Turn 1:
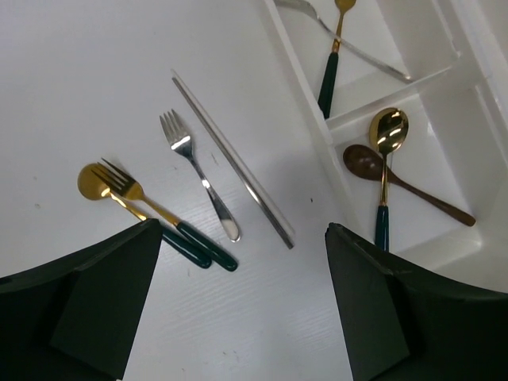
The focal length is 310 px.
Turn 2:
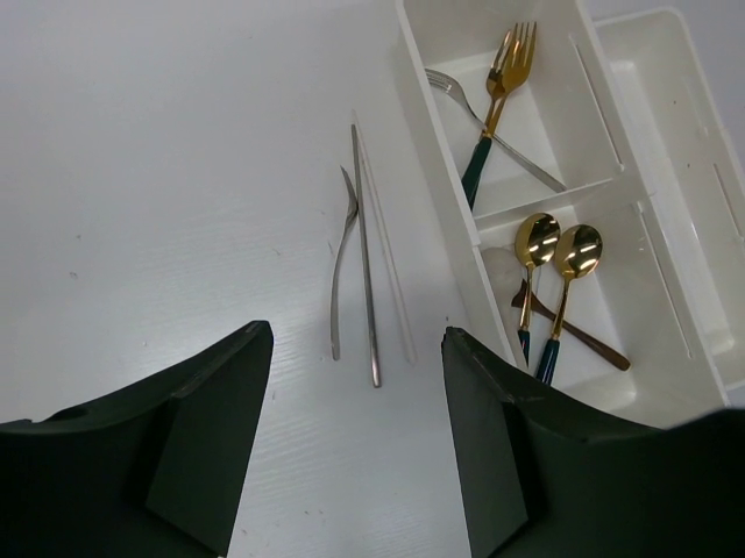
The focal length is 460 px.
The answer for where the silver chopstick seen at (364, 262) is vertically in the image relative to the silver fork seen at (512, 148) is down.
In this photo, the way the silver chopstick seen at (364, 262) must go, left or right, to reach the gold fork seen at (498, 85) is right.
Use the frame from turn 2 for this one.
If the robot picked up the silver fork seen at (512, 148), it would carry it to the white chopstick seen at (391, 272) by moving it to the left in the frame.
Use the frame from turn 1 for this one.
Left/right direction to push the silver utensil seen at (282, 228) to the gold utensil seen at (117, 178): left.
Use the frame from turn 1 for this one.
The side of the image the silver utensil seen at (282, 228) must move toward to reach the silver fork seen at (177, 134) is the left.
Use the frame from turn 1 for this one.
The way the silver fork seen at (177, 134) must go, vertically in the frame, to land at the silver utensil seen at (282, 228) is down.
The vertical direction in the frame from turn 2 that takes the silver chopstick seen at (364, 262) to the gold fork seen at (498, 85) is up.
